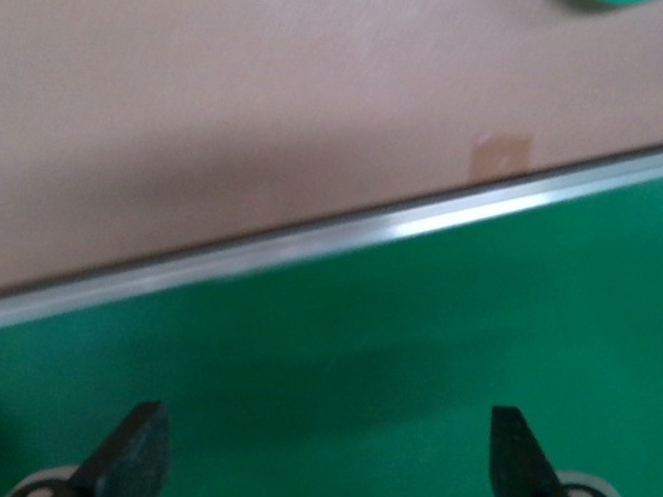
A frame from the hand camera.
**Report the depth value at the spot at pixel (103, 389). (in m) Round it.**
0.21m

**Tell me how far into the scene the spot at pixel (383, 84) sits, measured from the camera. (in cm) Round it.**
24cm

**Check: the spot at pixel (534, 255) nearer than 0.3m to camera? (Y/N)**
Y

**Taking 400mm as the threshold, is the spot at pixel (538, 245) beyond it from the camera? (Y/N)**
N

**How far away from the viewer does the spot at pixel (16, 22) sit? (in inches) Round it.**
9in

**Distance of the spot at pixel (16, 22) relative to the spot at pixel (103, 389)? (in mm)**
152mm

